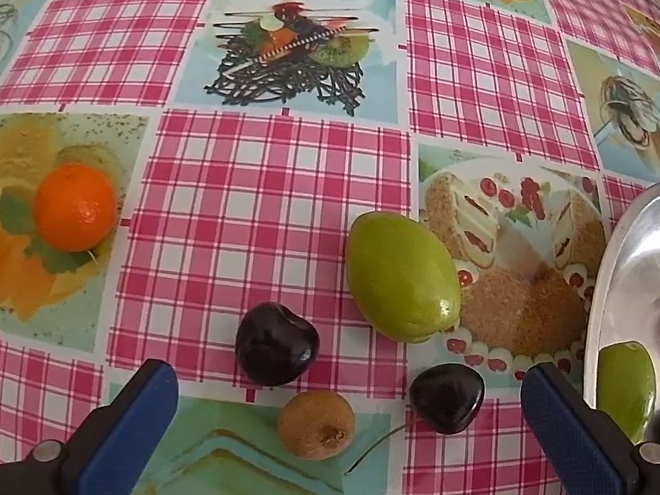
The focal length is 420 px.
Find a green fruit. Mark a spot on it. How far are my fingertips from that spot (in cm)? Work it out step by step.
Where the fingertips would meet: pixel (345, 349), depth ~ 13.1 cm
Green fruit: pixel (400, 270), depth ~ 13.8 cm
Forward = object depth - fingertip depth = 13.8 - 13.1 = 0.7 cm
Right of the fingertips ~ 1.8 cm
Down from the fingertips ~ -2.5 cm
Distance = sqrt(forward**2 + right**2 + down**2) = sqrt(0.7**2 + 1.8**2 + (-2.5)**2) = 3.2 cm
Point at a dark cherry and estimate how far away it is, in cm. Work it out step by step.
Location: (277, 343)
Edges: (244, 315), (302, 372)
Size in pixels = sqrt((302 - 244)**2 + (372 - 315)**2) = 81 px
Real size ~ 2.8 cm
Distance from the camera = focal length * real size / size in pixels = 420 * 2.8 / 81 = 14.5 cm
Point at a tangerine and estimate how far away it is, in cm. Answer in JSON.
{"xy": [74, 209], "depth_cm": 13.2}
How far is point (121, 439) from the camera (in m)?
0.07
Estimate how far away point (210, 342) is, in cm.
15.0
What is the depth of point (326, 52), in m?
0.21
